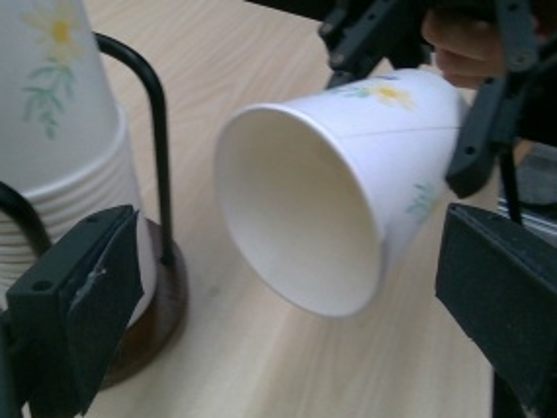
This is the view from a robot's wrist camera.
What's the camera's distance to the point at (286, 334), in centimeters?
Its depth is about 22.7 cm.
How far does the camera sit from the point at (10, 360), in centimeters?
Its depth is about 5.6 cm.
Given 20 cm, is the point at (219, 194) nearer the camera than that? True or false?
true
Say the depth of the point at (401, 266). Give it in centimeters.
Roughly 27.2 cm.
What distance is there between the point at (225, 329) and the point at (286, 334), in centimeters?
3.2 cm or so.
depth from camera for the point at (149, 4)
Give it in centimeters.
Around 49.6 cm.
